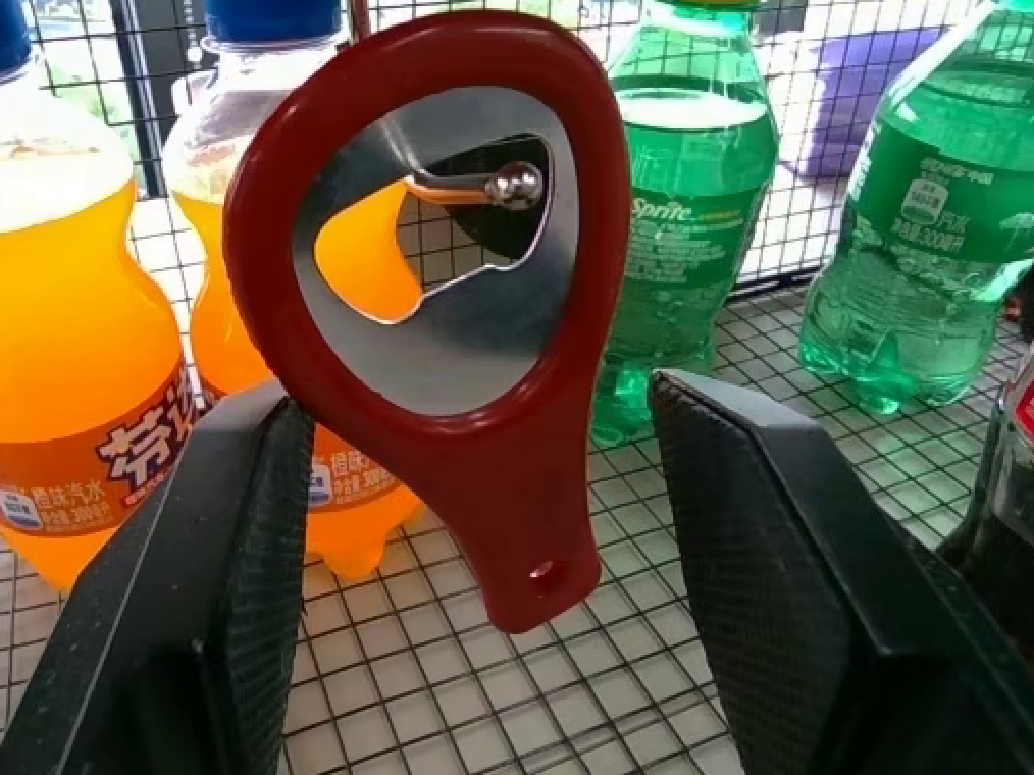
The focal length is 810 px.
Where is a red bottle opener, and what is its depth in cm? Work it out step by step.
Pixel: (468, 396)
Opposite edges: (234, 299), (606, 330)
Size in pixels = √((606 − 234)² + (330 − 299)²) = 373 px
True size ≈ 3.9 cm
Distance = focal length × true size ÷ size in pixels = 810 × 3.9 ÷ 373 = 8.5 cm
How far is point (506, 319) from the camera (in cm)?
8.9
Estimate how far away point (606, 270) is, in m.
0.08
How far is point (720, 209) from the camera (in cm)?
25.2
